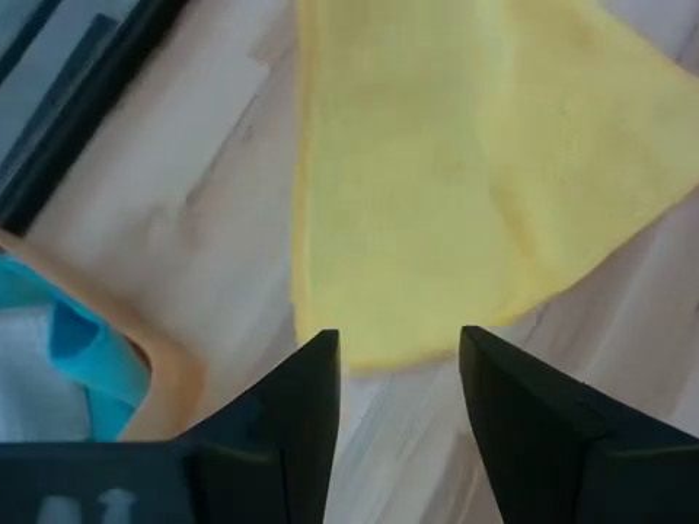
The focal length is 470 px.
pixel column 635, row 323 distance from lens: 24.6 centimeters.
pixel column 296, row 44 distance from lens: 33.0 centimeters.
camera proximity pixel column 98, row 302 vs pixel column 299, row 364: Pixel column 299, row 364.
